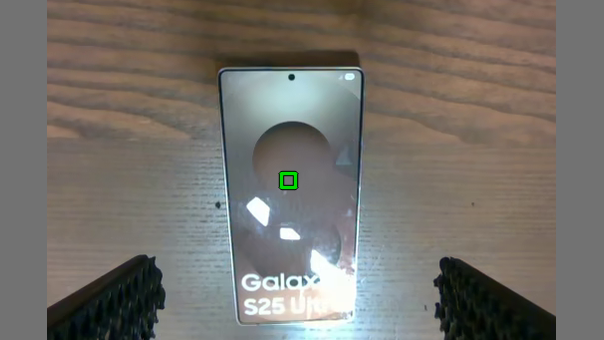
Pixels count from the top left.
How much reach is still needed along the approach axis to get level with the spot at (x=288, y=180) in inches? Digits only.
3.6

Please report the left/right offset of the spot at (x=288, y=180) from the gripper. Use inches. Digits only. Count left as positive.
+0.4

